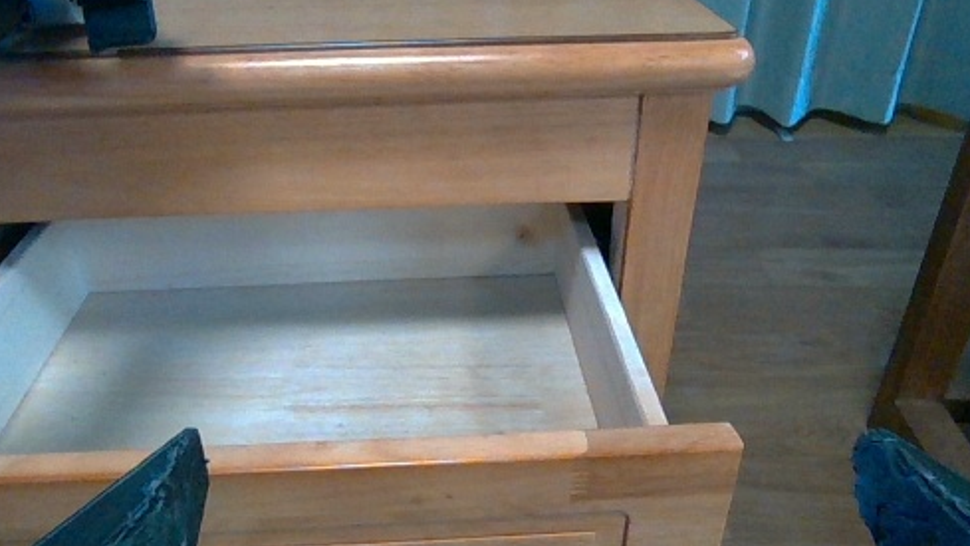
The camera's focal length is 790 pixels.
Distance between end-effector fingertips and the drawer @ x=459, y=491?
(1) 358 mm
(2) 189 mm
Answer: (2) 189 mm
